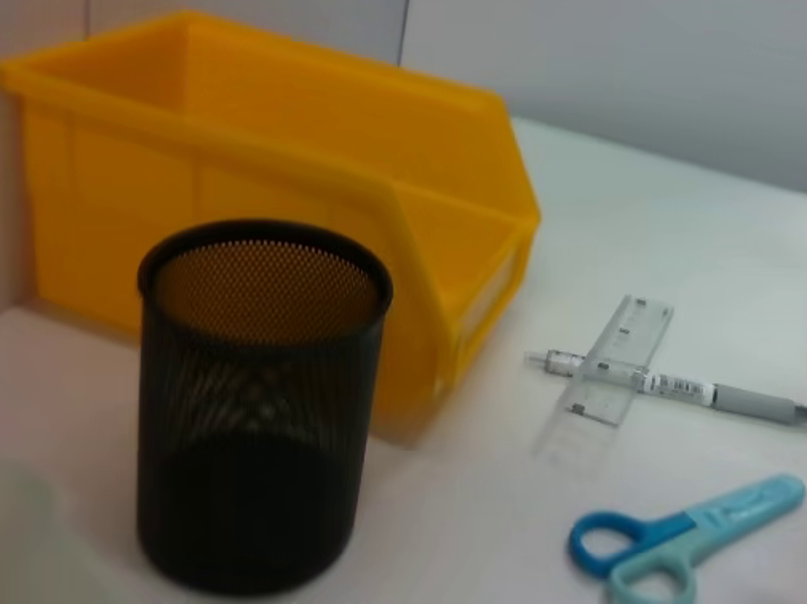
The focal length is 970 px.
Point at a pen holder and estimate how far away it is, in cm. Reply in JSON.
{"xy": [264, 413], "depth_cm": 30.6}
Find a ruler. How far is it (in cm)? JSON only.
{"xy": [616, 357], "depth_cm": 49.9}
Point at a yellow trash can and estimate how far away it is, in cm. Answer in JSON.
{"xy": [304, 189], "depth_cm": 38.9}
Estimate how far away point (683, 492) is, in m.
0.426
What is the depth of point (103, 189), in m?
0.425
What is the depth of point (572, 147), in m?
0.799
